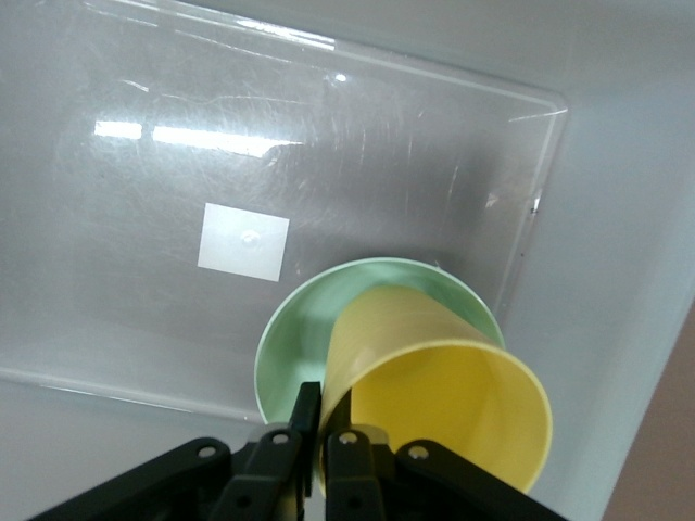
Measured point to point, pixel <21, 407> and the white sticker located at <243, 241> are 168 mm apart.
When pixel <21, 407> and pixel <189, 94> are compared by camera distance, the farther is pixel <21, 407>.
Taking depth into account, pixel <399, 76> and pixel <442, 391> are 159 mm apart.
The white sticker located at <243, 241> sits 228 mm from the camera.
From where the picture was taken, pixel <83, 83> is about 206 mm away.
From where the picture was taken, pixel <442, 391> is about 209 mm away.
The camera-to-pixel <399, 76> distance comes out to 210 mm.
